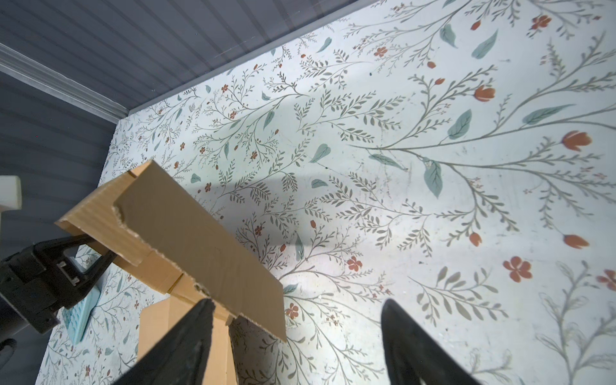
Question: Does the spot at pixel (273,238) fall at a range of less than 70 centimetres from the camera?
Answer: Yes.

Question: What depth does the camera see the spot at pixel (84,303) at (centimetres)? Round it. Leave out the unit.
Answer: 45

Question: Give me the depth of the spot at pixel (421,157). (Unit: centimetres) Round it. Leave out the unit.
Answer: 22

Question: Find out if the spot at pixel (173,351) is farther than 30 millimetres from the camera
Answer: Yes.

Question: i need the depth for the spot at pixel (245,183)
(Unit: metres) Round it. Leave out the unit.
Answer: 0.34

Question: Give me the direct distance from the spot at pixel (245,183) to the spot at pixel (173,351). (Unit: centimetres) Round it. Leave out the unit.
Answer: 28

